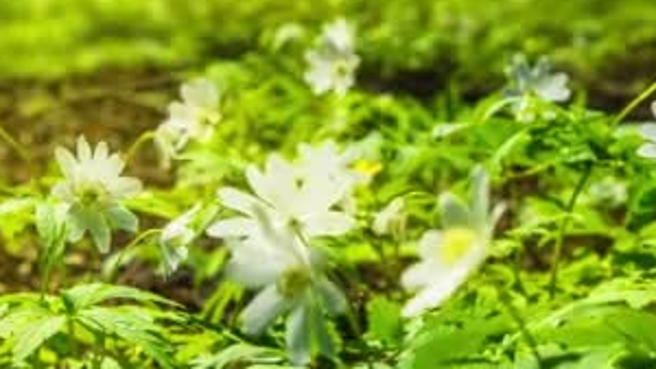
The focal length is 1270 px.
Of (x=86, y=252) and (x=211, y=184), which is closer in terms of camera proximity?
(x=211, y=184)

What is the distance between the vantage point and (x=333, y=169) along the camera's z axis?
61.9 inches

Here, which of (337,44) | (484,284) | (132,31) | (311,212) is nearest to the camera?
(311,212)

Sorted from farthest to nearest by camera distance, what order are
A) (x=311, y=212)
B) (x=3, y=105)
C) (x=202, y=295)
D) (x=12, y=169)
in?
1. (x=3, y=105)
2. (x=12, y=169)
3. (x=202, y=295)
4. (x=311, y=212)

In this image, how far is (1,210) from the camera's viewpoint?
1982 millimetres

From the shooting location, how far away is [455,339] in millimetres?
1381

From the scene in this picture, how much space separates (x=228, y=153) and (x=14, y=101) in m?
3.33

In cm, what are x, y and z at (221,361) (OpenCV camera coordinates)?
(-13, 22, 161)

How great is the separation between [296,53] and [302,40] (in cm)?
8

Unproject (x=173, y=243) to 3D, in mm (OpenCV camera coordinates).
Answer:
(-245, 94, 2039)

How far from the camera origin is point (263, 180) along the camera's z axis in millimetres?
1522

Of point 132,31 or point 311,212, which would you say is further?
point 132,31

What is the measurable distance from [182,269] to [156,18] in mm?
4844

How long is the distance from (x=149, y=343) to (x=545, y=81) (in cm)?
94

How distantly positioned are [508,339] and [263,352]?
344 millimetres

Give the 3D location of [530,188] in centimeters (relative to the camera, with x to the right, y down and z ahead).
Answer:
(63, 1, 395)

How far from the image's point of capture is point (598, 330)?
146cm

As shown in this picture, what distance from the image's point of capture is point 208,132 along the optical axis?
7.65 ft

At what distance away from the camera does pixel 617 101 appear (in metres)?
5.29

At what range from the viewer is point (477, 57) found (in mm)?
5190

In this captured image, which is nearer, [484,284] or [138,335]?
[138,335]

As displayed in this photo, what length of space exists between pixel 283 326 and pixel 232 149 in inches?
34.4

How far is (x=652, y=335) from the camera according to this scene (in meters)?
1.45
